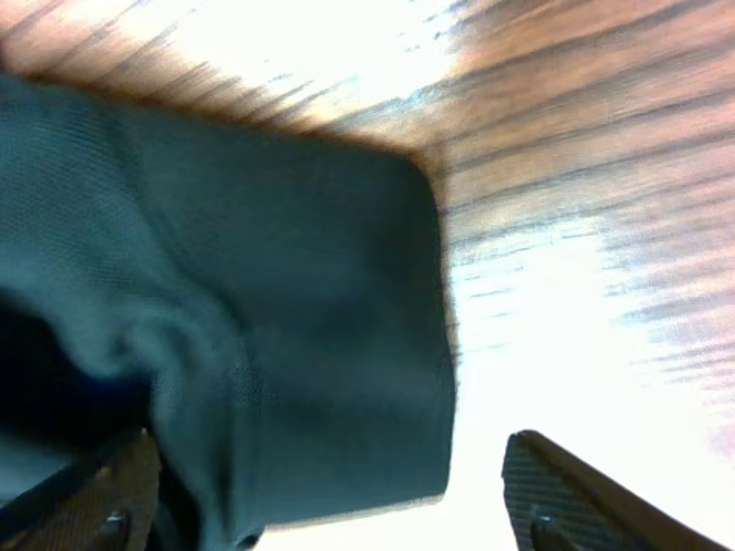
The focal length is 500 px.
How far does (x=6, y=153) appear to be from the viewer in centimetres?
11.2

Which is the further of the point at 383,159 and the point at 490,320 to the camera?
the point at 490,320

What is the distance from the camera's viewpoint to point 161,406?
14.2cm

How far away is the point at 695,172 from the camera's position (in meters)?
0.11

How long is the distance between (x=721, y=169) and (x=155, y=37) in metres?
0.13

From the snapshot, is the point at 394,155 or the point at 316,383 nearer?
the point at 394,155

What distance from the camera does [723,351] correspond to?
0.14 meters

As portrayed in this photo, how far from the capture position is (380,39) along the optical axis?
103 millimetres

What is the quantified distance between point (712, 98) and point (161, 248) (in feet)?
0.41

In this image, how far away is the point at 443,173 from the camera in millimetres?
118

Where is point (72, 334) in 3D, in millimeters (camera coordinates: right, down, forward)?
(-83, 17, 133)

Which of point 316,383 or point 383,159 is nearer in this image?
point 383,159

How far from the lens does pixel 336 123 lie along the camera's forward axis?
11.4 centimetres

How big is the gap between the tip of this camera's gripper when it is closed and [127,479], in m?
0.04

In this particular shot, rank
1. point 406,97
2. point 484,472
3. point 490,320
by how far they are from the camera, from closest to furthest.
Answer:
point 406,97, point 490,320, point 484,472

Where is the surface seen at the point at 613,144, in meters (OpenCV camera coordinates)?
(0.052, -0.028, 0.110)

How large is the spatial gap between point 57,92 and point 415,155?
0.08m

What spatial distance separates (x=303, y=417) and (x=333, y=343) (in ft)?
0.09

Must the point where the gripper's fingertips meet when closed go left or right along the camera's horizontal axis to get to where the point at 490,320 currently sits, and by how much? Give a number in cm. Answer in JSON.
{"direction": "right", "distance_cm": 4.1}

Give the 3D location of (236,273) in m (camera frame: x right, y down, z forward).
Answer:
(-0.034, -0.001, 0.125)

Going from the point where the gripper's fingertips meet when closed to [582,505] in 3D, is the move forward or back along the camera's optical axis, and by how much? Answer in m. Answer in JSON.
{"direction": "back", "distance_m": 0.025}

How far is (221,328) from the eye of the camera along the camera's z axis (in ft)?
0.43

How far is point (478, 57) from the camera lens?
0.10 m

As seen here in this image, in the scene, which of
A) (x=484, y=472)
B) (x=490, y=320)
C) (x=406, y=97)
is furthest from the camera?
(x=484, y=472)

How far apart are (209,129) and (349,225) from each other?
0.131 ft

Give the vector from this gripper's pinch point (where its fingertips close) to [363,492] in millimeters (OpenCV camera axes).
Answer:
(6, 33, 59)

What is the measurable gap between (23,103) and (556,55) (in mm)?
117
